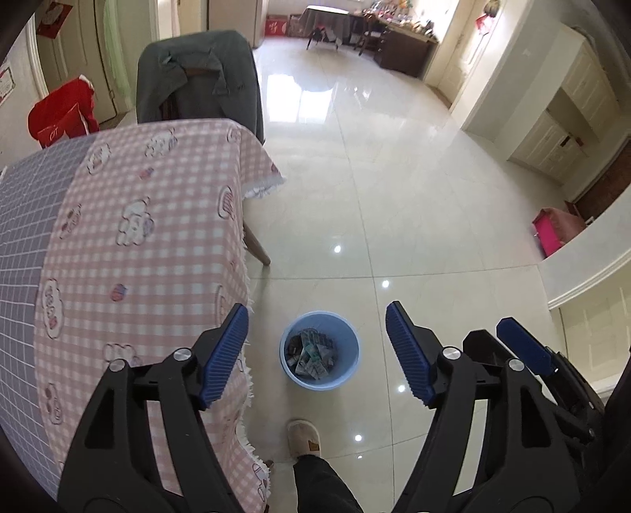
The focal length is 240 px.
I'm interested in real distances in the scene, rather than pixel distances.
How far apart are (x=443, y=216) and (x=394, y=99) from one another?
61.54 inches

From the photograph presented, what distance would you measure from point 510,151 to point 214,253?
3.271 m

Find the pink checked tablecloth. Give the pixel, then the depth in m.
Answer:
[150,245], 0.262 m

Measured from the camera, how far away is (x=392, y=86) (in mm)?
2394

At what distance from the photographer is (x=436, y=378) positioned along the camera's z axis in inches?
2.63

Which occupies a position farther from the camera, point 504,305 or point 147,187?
point 504,305

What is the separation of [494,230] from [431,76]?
8.955 feet

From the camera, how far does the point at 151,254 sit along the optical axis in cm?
25.6

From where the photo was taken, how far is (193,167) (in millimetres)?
333

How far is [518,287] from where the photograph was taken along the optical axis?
1.215m

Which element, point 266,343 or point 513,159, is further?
point 513,159

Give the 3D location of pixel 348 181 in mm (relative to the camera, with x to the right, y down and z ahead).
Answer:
(188, -362, 1374)

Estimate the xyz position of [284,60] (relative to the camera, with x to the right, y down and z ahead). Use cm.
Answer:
(-38.8, -223.9, 233.4)

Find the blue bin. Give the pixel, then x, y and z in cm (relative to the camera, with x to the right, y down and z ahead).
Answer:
(320, 349), at (1.3, 37.9, 81.3)

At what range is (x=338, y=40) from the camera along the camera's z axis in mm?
2577

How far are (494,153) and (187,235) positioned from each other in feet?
10.048

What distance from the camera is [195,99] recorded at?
827 millimetres

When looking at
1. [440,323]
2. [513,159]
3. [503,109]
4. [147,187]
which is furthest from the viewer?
[513,159]

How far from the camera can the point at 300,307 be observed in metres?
0.973
